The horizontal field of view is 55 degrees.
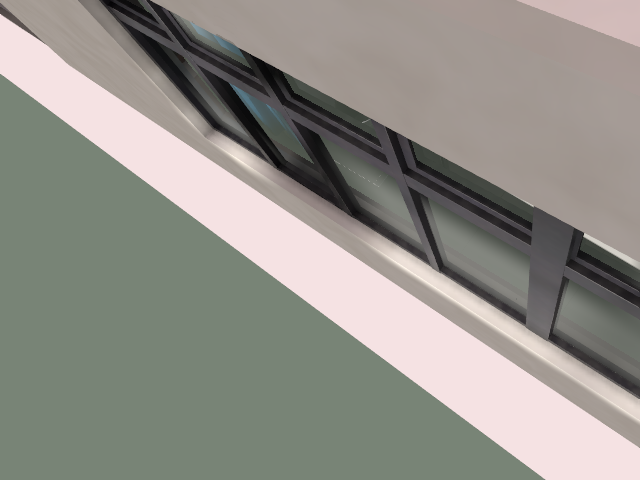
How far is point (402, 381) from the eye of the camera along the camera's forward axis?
12819 mm

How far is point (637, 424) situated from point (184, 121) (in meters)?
3.139

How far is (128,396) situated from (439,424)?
732.5 centimetres

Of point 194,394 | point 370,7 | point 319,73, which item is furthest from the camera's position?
point 194,394

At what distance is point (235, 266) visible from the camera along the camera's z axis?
1492.6 centimetres

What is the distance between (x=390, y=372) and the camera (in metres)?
12.955

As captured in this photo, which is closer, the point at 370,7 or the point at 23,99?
the point at 370,7

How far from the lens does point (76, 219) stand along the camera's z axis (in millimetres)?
16891

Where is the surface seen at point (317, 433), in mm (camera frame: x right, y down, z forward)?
(-53, 4107, 12959)

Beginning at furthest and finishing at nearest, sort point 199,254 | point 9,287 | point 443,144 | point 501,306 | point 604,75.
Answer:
point 9,287 > point 199,254 > point 501,306 > point 443,144 > point 604,75

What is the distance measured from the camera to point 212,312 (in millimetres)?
14675

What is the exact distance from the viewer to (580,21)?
2.684ft

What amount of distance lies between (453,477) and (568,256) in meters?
11.211

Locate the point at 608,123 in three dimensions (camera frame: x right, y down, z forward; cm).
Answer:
(45.7, -18.5, 96.8)

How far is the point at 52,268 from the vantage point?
16.545m

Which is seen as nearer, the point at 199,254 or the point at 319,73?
the point at 319,73

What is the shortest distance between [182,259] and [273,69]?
538.04 inches

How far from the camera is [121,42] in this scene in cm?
318.6

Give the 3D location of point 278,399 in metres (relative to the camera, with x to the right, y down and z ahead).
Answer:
(-0.915, 3.516, 13.462)

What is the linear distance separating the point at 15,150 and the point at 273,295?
9.980 metres

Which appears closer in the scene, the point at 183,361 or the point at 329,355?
the point at 329,355

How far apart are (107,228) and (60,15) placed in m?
13.569

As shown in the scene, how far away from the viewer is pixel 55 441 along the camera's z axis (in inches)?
579.00
